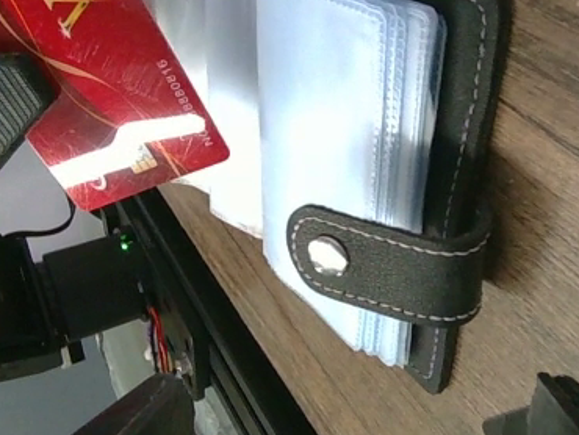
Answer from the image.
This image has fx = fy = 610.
more distant of the card holder near (465,96) / the red credit card near (58,25) ... red credit card
farther from lens, the surface at (201,60) or the surface at (338,5) ... surface at (201,60)
depth reading for the surface at (53,288) (centimeters) ... 40.2
camera depth of the surface at (321,93) (centimeters) ... 14.8
farther from viewpoint the surface at (8,421) vs the surface at (100,108) ... surface at (8,421)
